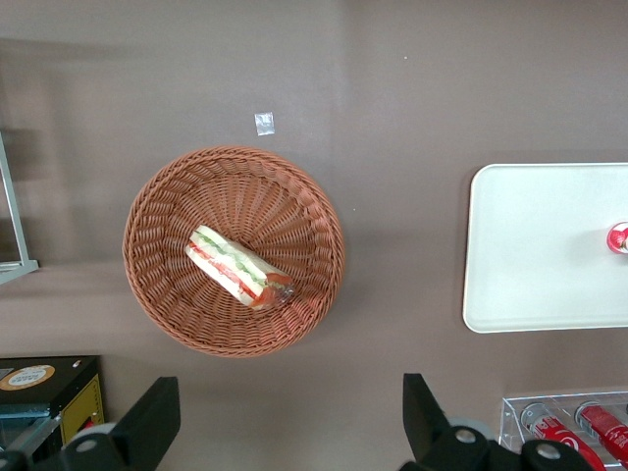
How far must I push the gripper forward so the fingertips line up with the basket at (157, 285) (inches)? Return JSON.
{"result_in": 14.7}
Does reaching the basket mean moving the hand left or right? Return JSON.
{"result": "left"}
